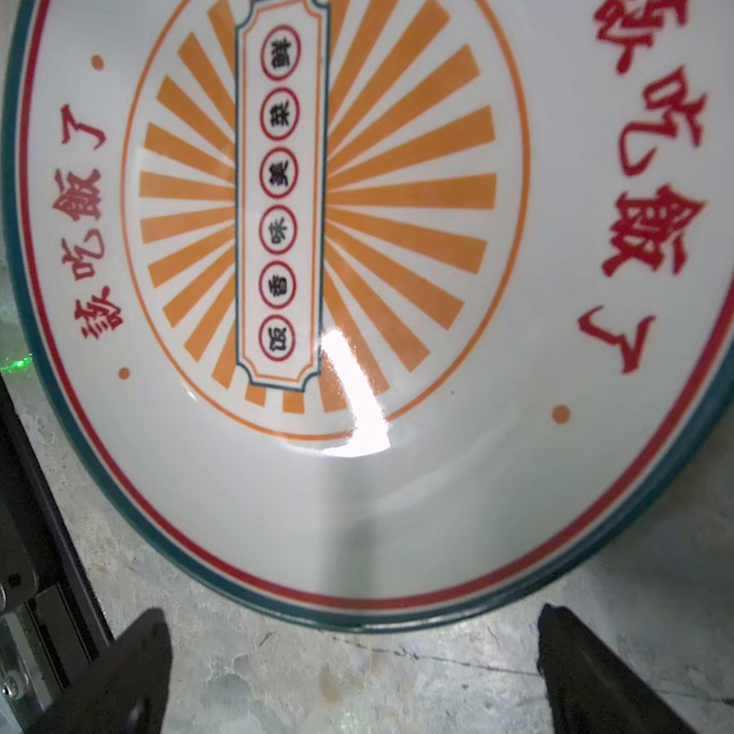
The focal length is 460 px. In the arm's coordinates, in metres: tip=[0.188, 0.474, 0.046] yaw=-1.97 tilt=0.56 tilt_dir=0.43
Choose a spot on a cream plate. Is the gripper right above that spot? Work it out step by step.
Cream plate: at (404, 215)
Going straight down, the gripper lands at: (401, 558)
Gap right in the picture ≈ 0.000 m
Gap up in the picture ≈ 0.086 m
Picture right, in the arm's axes = (cos(yaw), sin(yaw)) = (cos(-1.97), sin(-1.97)) = (-0.389, -0.921)
Picture up, in the arm's axes = (-sin(yaw), cos(yaw)) = (0.921, -0.389)
Move = gap right × picture right + gap up × picture up = 0.000 × (-0.389, -0.921) + 0.086 × (0.921, -0.389) = (0.079, -0.033) m
Target = tip + move = (0.188, 0.474) + (0.079, -0.033) = (0.267, 0.441) m
Distance to move = √(0.079² + (-0.033)²) = 0.086 m
Lined up (within 0.02 m)? 0.086 ≥ 0.02, so no
